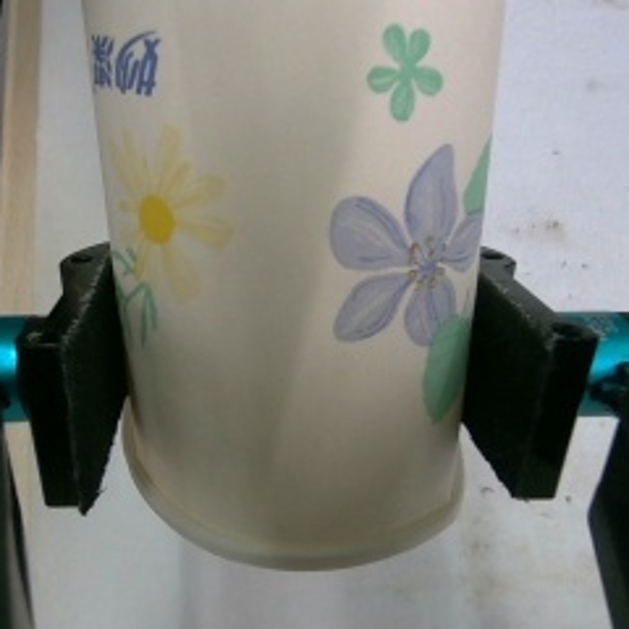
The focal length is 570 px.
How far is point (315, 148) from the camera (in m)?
0.072
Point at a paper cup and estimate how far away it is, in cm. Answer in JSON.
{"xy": [294, 111], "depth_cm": 7.1}
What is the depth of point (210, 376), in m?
0.084
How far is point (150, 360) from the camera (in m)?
0.090
